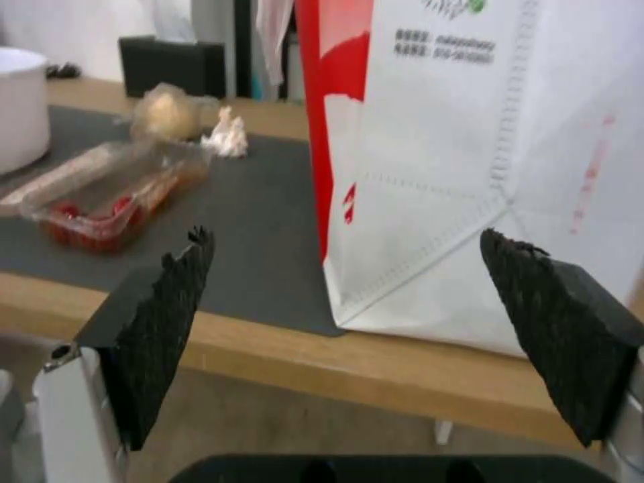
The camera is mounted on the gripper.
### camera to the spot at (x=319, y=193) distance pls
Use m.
approx. 0.280 m

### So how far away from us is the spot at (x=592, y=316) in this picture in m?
approx. 0.079 m

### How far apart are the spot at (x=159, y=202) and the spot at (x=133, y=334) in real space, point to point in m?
approx. 0.333 m

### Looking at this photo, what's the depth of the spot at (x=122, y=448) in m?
approx. 0.076 m

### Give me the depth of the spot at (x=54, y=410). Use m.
approx. 0.062 m

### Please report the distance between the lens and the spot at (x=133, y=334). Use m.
approx. 0.079 m

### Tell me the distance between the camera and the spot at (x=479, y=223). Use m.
approx. 0.217 m

